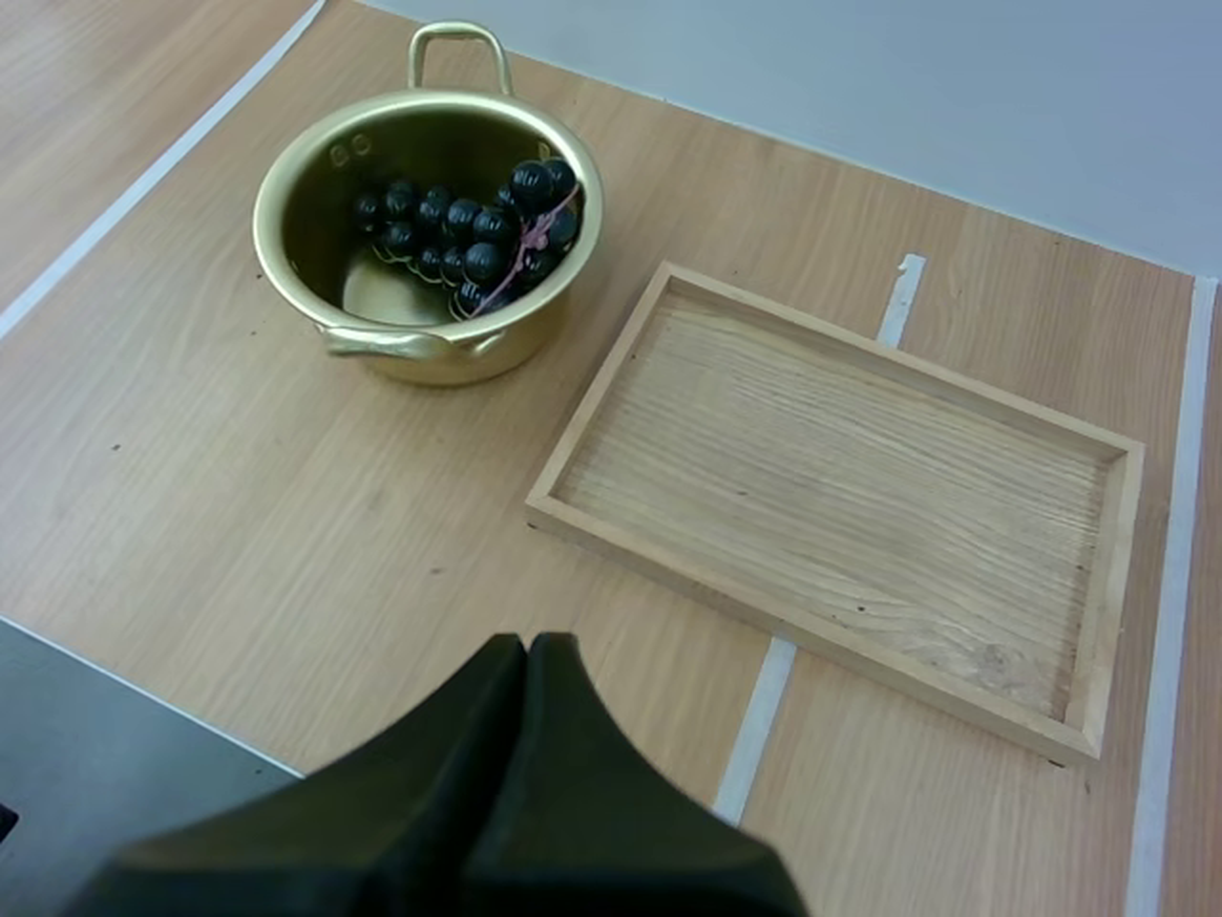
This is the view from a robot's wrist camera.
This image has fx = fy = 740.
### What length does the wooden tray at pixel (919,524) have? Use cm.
25.9cm end to end.

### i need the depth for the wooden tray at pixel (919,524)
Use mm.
The camera is 354mm from the wooden tray at pixel (919,524).

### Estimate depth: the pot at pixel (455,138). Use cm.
40.5cm.

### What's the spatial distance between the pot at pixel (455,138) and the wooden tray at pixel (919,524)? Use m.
It comes to 0.317m.

